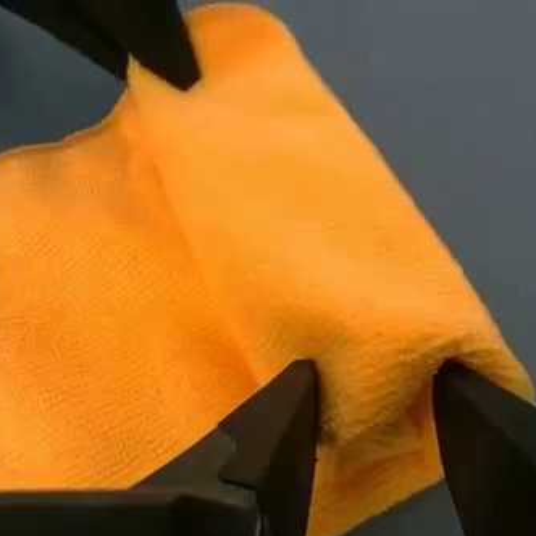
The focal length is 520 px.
- How far away along the pointing direction is the cloth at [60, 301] from the gripper fingertips, in metres?
- About 0.043 meters
- how much to nudge the hand left or right for the cloth
I need it in metres.
- Left by 0.086 meters
- How far up or down in the gripper frame must the TCP shift to be aligned with the cloth, in metres?
- Up by 0.003 meters
